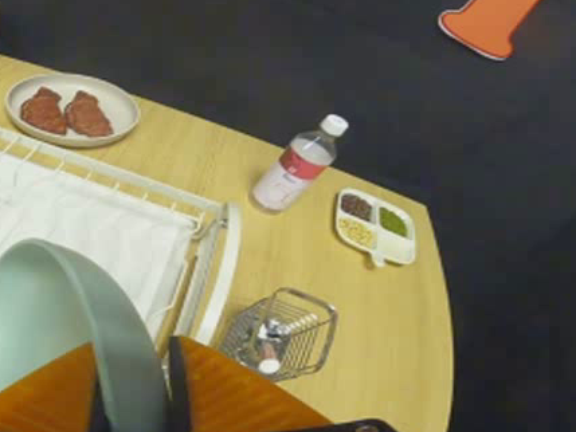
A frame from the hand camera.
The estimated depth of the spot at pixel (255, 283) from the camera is 54.9 centimetres.
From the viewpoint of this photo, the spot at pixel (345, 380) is 52.4 centimetres away.
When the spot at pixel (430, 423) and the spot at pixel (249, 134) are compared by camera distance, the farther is the spot at pixel (249, 134).
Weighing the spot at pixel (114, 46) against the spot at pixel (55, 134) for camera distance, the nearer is the spot at pixel (55, 134).
